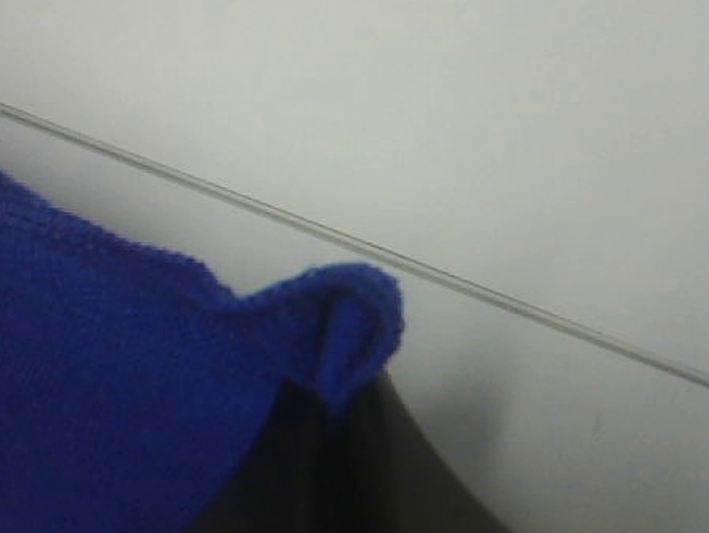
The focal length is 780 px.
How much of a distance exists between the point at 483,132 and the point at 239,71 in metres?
0.072

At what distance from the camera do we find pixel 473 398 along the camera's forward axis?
192 millimetres

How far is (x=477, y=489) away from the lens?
7.25 inches

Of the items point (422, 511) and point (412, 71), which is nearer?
point (422, 511)

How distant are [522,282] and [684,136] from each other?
0.066 meters

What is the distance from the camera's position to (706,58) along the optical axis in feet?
0.762

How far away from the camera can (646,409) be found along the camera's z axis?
19.1cm

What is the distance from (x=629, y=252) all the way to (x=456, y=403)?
0.061 meters

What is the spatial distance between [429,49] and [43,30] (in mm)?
116

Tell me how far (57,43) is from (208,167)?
64mm

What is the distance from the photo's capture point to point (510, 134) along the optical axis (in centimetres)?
22.0

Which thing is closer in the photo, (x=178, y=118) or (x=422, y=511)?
(x=422, y=511)

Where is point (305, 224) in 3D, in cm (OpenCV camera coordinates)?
(-1.3, -1.1, 20.6)

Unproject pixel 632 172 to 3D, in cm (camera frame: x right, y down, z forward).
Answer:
(7.5, -2.6, 21.6)

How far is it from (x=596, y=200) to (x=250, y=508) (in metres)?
0.157

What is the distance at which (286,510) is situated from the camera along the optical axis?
81mm

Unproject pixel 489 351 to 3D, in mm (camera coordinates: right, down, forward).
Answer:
(33, 21, 196)

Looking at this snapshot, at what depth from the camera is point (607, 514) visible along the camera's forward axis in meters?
0.181

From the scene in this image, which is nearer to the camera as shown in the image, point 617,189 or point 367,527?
point 367,527

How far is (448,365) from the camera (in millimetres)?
195

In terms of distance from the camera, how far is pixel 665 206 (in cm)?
21.1
